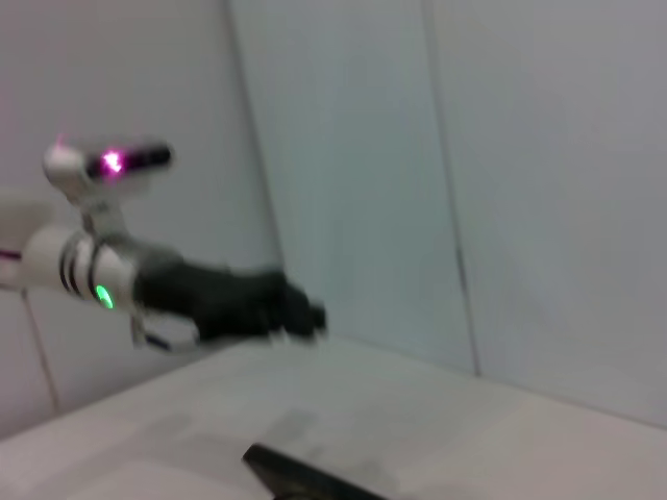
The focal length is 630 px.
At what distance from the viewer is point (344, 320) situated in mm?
993

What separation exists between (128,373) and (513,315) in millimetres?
616

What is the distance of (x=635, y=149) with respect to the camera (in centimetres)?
55.6

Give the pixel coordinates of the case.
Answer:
(297, 480)

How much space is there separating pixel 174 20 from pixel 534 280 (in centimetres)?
67.7

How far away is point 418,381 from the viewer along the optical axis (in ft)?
2.675

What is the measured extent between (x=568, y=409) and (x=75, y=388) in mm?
702

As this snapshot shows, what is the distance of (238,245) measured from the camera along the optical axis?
3.571ft

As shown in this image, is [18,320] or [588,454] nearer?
[588,454]

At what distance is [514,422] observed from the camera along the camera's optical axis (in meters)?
0.681

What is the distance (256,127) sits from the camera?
1.047m

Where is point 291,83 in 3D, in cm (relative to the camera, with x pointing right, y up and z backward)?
(-7.3, 24.8, -93.4)

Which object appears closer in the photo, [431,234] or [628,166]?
[628,166]

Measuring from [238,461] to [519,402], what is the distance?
32.3 cm

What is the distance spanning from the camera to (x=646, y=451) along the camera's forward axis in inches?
23.27

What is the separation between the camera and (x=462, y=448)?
0.649m

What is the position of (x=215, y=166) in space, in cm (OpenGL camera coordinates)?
(-20.8, 14.2, -104.8)
